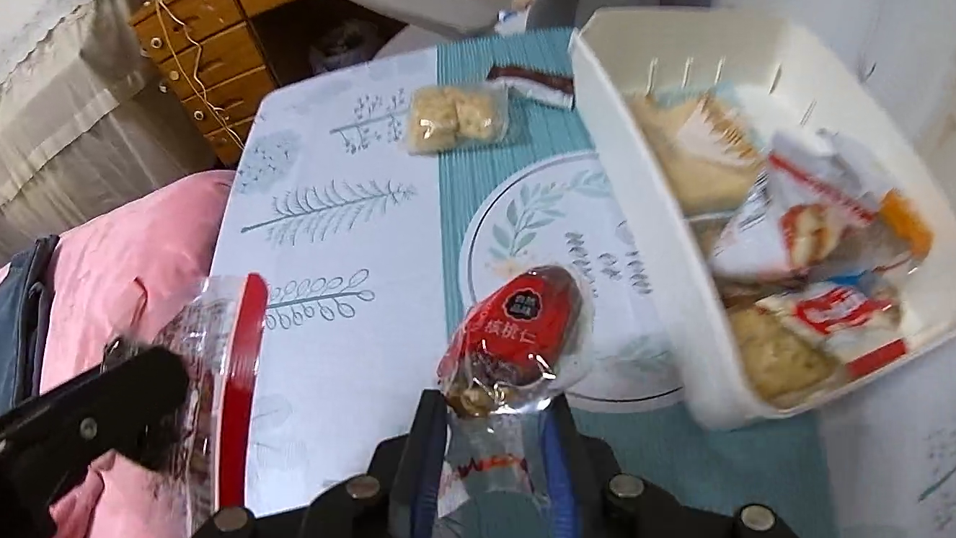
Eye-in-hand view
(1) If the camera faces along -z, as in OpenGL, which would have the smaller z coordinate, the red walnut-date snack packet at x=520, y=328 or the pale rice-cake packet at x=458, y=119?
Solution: the pale rice-cake packet
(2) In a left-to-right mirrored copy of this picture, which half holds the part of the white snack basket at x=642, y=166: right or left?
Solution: left
